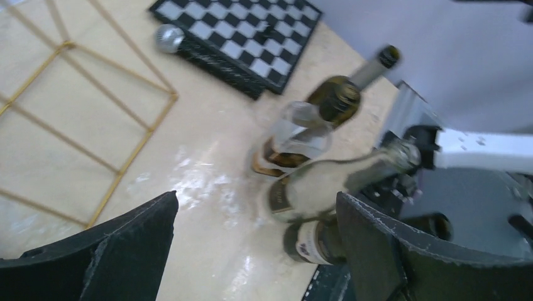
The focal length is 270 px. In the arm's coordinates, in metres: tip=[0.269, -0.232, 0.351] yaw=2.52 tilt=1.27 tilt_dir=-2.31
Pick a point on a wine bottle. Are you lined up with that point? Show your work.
Wine bottle: at (302, 194)
Spot straight below the gripper: (191, 244)
Error right in the picture ~ 0.132 m
Error up in the picture ~ 0.061 m
Picture right, in the arm's axes = (cos(yaw), sin(yaw)) = (cos(2.52), sin(2.52)) = (-0.813, 0.582)
Picture up, in the arm's axes = (-sin(yaw), cos(yaw)) = (-0.582, -0.813)
Move = error right * picture right + error up * picture up = 0.132 * (-0.813, 0.582) + 0.061 * (-0.582, -0.813) = (-0.143, 0.027) m
Target = tip + move = (0.269, -0.232) + (-0.143, 0.027) = (0.126, -0.205) m
Length of the move = sqrt((-0.143)**2 + 0.027**2) = 0.146 m
Lined up (within 0.02 m)? 0.146 >= 0.02, so no
